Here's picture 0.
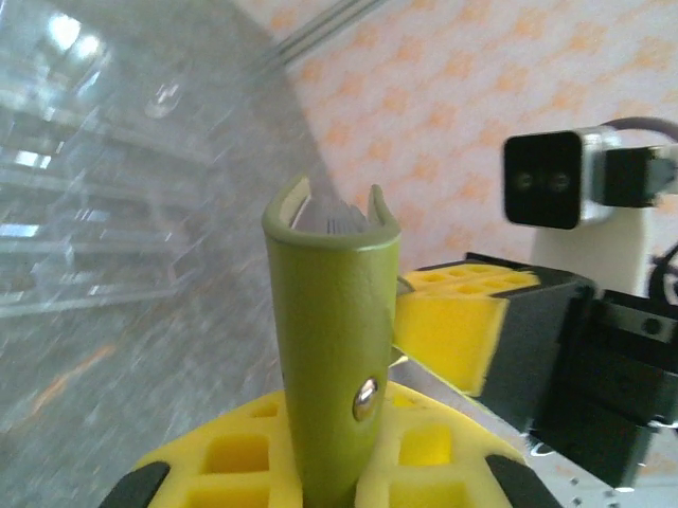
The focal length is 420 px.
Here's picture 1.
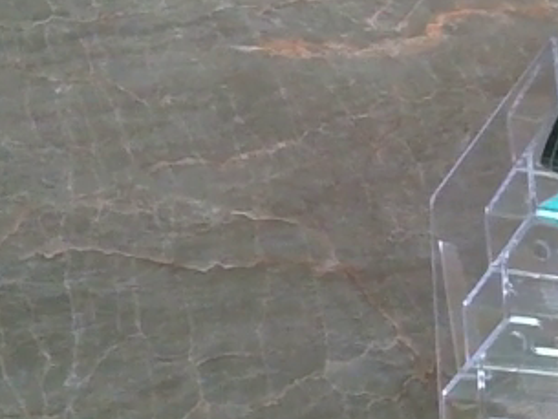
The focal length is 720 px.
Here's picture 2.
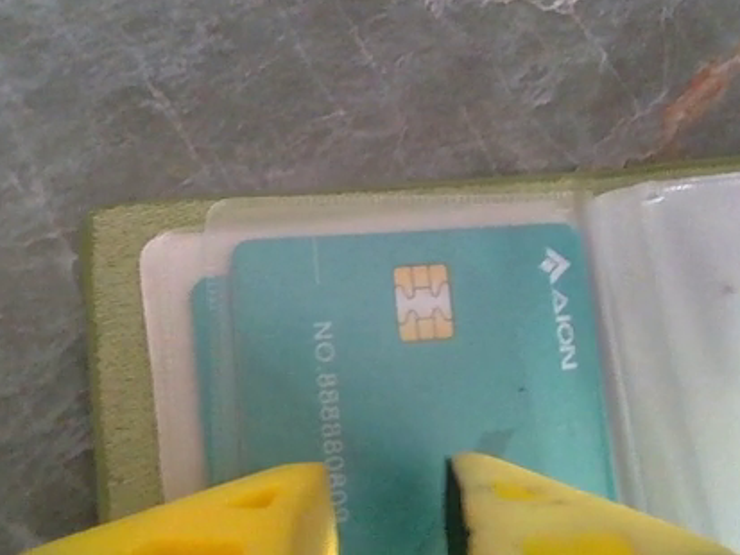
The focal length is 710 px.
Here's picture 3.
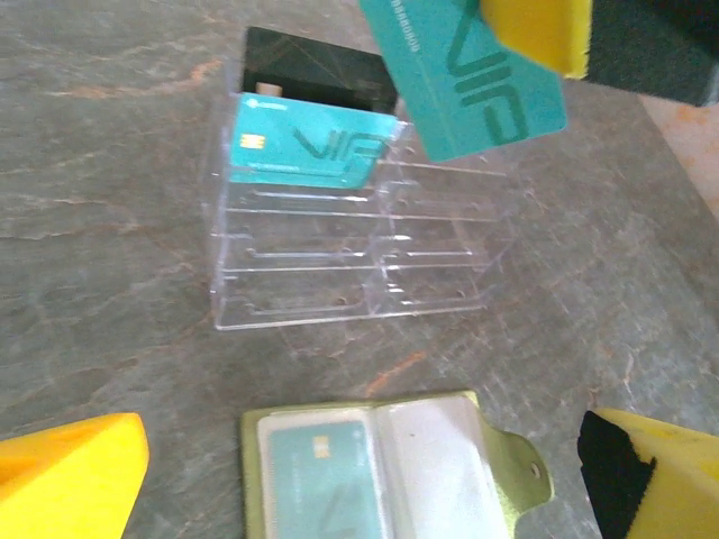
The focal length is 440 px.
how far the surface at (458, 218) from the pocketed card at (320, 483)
21.9 centimetres
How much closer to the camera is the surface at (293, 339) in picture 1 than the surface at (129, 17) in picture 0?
15.3 centimetres
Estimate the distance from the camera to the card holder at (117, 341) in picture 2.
9.8 centimetres
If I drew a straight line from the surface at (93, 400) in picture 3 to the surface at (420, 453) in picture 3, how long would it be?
17.4 centimetres
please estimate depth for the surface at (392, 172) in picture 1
29.0 centimetres
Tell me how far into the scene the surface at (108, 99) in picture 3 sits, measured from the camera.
28.5 centimetres
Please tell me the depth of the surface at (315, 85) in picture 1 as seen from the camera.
30.4 centimetres
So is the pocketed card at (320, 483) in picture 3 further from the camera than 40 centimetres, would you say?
nope
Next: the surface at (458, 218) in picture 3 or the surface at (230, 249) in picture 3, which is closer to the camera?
the surface at (230, 249) in picture 3
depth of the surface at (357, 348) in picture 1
24.9 centimetres
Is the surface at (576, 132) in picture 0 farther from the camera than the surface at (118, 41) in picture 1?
nope
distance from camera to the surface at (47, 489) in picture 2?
9.3 centimetres
